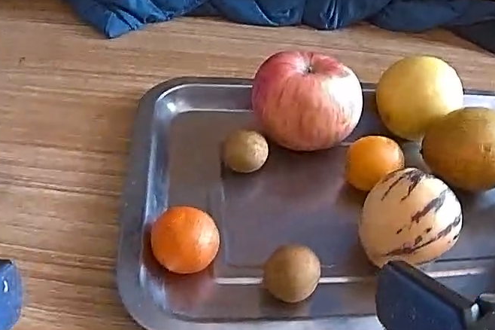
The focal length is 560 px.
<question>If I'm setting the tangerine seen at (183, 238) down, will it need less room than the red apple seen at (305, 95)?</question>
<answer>yes</answer>
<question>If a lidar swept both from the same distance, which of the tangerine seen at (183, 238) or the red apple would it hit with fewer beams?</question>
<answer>the tangerine</answer>
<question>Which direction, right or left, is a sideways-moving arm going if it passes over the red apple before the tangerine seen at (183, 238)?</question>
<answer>left</answer>
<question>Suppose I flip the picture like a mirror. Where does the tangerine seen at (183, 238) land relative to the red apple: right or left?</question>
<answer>right</answer>
